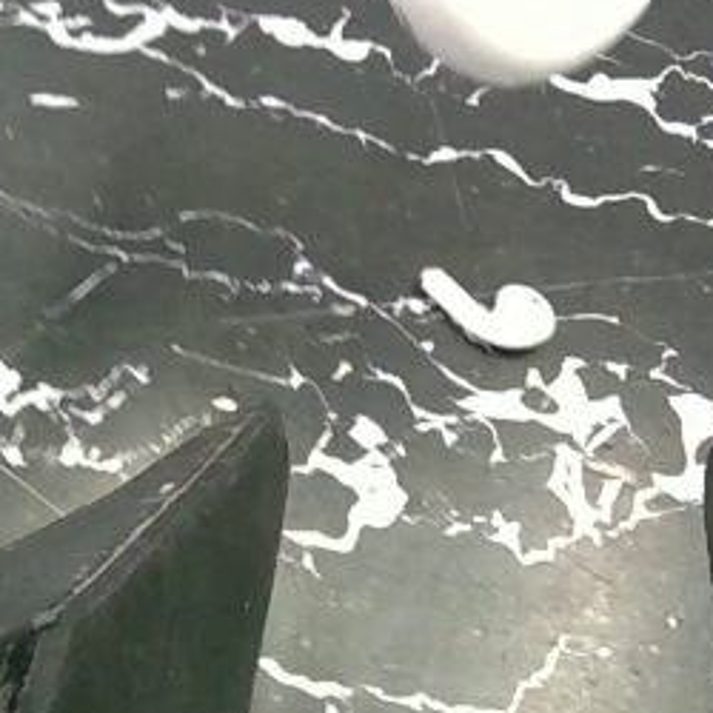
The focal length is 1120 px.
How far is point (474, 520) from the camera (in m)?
0.24
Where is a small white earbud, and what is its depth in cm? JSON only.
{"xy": [520, 320], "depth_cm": 26.4}
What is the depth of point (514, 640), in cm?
23.6
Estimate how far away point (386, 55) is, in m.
0.29
